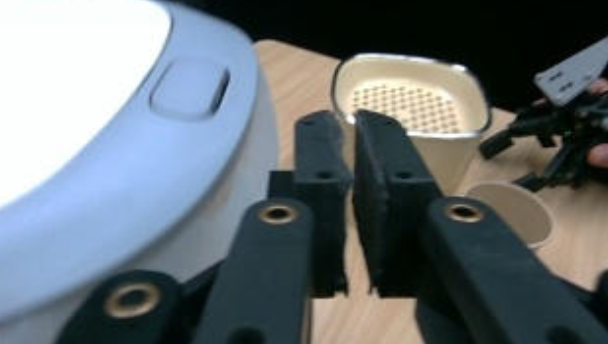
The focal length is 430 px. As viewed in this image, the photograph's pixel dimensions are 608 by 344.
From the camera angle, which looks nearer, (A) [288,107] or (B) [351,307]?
(B) [351,307]

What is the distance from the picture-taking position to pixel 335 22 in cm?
110.5

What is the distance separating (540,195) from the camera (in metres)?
0.473

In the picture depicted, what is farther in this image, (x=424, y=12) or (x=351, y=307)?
(x=424, y=12)

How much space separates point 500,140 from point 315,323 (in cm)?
31.7

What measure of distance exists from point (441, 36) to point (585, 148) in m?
0.582

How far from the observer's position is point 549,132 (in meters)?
0.469

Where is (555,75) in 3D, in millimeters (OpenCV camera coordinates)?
(264, -101, 437)

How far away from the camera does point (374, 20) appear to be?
1027 millimetres

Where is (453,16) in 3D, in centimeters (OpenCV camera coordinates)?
(32.2, -33.5, 90.0)

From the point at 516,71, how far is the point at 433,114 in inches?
23.43

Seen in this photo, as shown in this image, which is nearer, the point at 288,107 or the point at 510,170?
the point at 510,170

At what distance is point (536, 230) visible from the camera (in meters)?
0.355

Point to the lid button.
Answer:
[189, 89]

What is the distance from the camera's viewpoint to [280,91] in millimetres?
625

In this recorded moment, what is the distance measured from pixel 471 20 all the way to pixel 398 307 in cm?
72.8

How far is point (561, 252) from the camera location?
1.350ft

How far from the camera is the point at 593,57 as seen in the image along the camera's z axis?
0.421 meters
